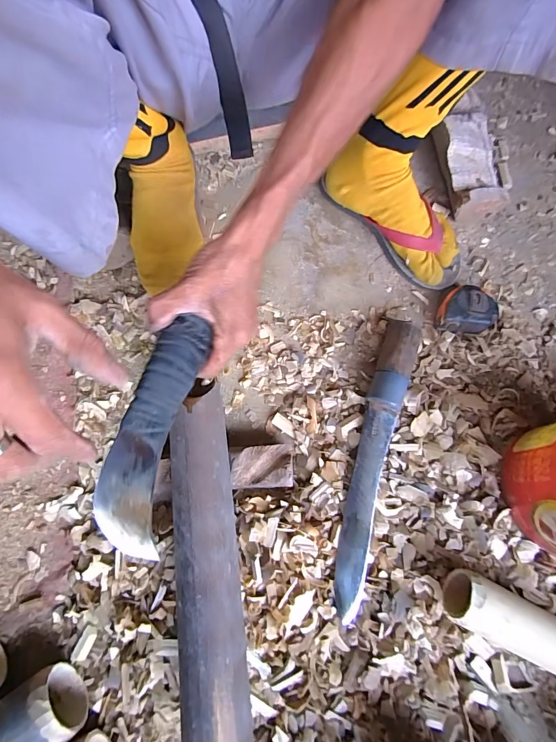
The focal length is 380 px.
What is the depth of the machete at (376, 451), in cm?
41.9
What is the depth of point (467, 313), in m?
0.476
